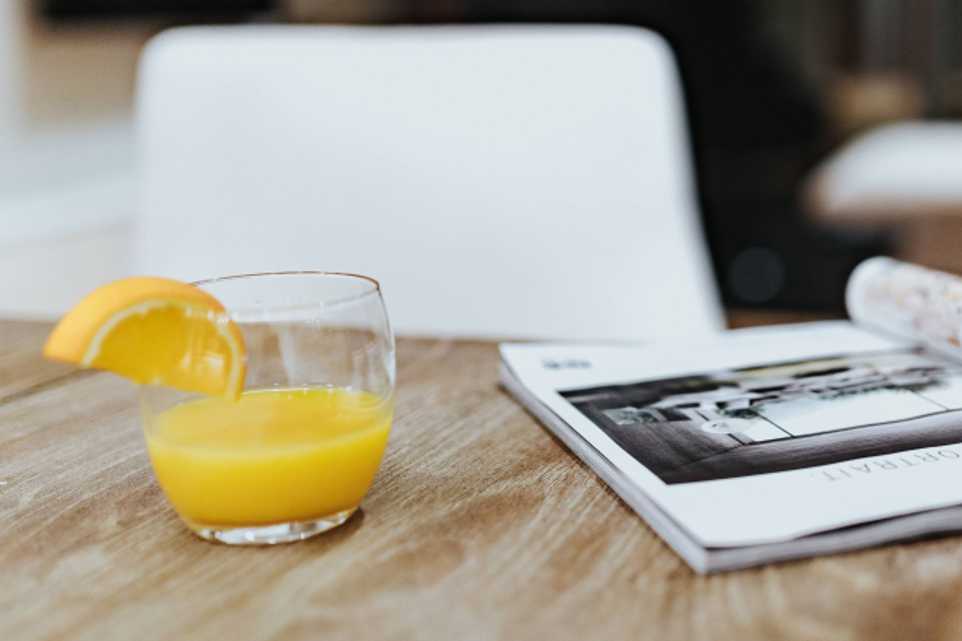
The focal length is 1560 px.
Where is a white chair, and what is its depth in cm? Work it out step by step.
Position in the image: (434, 175)
Endpoints: (140, 129), (694, 212)
Size in the image = √((694 − 140)² + (212 − 129)²) = 560 px
Physical size ≈ 39.7 cm
Distance from the camera = focal length × physical size ÷ size in the image = 1560 × 39.7 ÷ 560 = 110.6 cm
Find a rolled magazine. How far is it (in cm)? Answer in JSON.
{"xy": [909, 420], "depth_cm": 60.4}
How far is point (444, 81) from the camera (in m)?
1.112
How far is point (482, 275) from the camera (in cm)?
109.5
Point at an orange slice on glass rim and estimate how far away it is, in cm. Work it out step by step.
Position in the image: (155, 337)
Endpoints: (58, 322), (244, 352)
Size in the image = √((244 − 58)² + (352 − 322)²) = 188 px
Physical size ≈ 6.2 cm
Distance from the camera = focal length × physical size ÷ size in the image = 1560 × 6.2 ÷ 188 = 51.4 cm
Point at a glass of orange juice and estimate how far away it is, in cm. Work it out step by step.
Position in the image: (281, 412)
Endpoints: (206, 537), (362, 276)
Size in the image = √((362 − 206)² + (537 − 276)²) = 304 px
Physical size ≈ 10.3 cm
Distance from the camera = focal length × physical size ÷ size in the image = 1560 × 10.3 ÷ 304 = 52.9 cm
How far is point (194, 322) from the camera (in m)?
0.517
